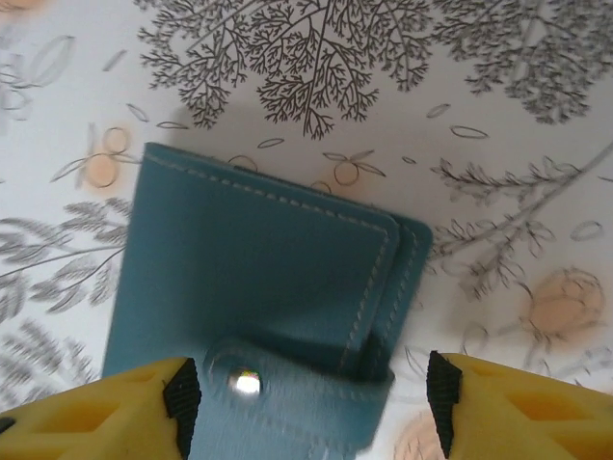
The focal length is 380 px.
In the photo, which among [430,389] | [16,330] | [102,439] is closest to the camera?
[102,439]

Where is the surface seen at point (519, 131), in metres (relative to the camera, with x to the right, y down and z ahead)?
(0.054, -0.025, 0.094)

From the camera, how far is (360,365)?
9.9 centimetres

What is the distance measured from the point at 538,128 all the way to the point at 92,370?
0.158m

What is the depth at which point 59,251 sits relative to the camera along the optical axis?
0.126 meters

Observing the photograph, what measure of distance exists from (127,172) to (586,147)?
0.419ft

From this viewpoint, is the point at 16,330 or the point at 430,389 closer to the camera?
the point at 430,389

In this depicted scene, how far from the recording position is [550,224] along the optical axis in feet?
0.314

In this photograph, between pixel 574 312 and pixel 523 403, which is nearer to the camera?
pixel 523 403

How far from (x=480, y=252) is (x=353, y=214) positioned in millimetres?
38

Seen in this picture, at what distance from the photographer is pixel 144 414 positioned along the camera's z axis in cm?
6.5

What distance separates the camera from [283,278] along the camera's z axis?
9.4cm

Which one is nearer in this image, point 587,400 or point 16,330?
point 587,400

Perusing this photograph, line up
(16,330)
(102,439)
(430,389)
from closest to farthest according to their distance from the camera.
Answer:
(102,439) < (430,389) < (16,330)

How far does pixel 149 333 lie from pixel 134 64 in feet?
0.260

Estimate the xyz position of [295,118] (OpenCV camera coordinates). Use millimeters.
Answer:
(-3, -31, 104)

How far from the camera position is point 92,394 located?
71 mm

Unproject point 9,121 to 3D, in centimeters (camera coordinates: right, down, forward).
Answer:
(-9.8, -3.6, 12.3)

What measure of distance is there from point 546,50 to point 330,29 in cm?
5.4

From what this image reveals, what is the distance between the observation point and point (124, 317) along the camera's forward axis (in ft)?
0.357

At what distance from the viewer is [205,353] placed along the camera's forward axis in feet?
0.336

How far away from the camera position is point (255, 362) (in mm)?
96
